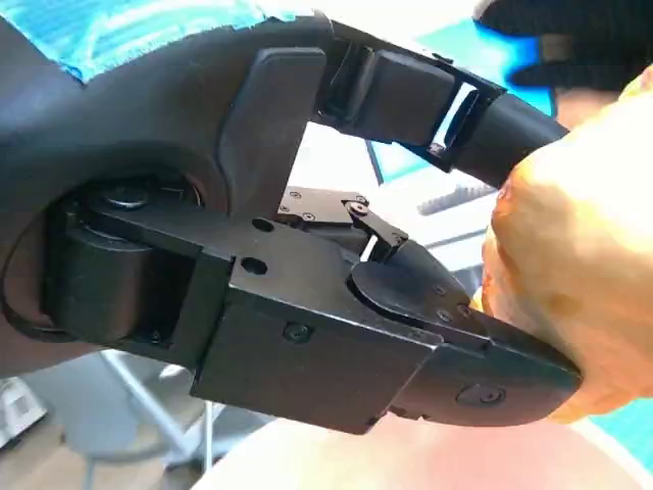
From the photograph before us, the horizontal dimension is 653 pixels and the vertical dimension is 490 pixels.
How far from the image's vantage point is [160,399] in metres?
0.877

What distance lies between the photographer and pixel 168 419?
2.856ft

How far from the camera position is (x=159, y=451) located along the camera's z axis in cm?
87.2

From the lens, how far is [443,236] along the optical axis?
0.888 m

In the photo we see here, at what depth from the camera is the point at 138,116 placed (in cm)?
5.4

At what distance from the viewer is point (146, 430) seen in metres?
0.863
